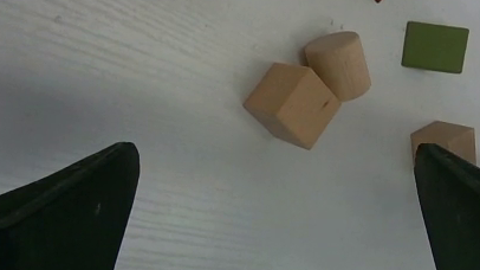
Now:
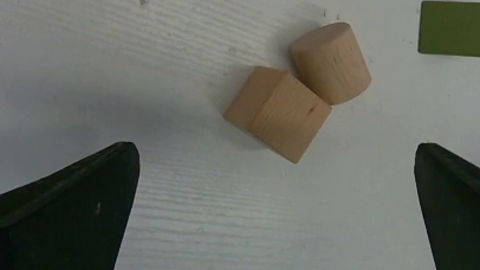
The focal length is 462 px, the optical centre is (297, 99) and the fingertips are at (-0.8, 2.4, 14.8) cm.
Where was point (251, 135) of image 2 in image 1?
[266, 124]
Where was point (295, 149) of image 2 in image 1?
[310, 137]
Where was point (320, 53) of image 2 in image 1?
[334, 56]
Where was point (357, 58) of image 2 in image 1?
[362, 63]
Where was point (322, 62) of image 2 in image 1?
[334, 63]
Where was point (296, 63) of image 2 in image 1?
[308, 63]
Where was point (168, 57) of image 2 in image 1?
[203, 46]
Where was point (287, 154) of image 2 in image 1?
[303, 141]
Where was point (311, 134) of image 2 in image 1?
[323, 125]
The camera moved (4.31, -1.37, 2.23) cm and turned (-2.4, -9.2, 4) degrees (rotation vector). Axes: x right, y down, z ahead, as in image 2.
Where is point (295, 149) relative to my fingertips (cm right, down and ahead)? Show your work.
Same point in image 1: (310, 137)
Lens distortion: small
Corrected for the turn = (310, 137) rotated by (2.4, 9.2, -4) degrees = (387, 114)
Parallax in x = 387 - 295 = 92 px
Pixels from centre = 387 - 297 = 90 px
Depth = (focal length * move right - pixels from centre * move ahead) / parallax = (462 * 4.31 - 90 * 2.23) / 92 = (1991.22 - 200.7) / 92 = 1790.52 / 92 = 19.5 cm
Right of the camera = (x - centre x) * depth / focal length = (295 - 297) * 19.5 / 462 = -0.1 cm
Down from the camera = (y - centre y) * depth / focal length = (149 - 99) * 19.5 / 462 = 2.1 cm
From the fingertips = (right, down, depth) - fingertips = (-0.1, 2.1, 19.5) - (-0.8, 2.4, 14.8) = (0.7, -0.3, 4.7) cm
Would the fingertips close on that exact spot? no
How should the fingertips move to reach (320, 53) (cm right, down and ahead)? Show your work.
Same point in image 1: (334, 56)
Lens distortion: small
Corrected for the turn = (334, 56) rotated by (2.4, 9.2, -4) degrees = (407, 30)
Parallax in x = 407 - 320 = 87 px
Pixels from centre = 407 - 297 = 110 px
Depth = (focal length * move right - pixels from centre * move ahead) / parallax = (462 * 4.31 - 110 * 2.23) / 87 = (1991.22 - 245.3) / 87 = 1745.92 / 87 = 20.1 cm
Right of the camera = (x - centre x) * depth / focal length = (320 - 297) * 20.1 / 462 = 1.0 cm
Down from the camera = (y - centre y) * depth / focal length = (53 - 99) * 20.1 / 462 = -2.0 cm
From the fingertips = (right, down, depth) - fingertips = (1.0, -2.0, 20.1) - (-0.8, 2.4, 14.8) = (1.8, -4.4, 5.3) cm
Would the fingertips close on that exact spot? no
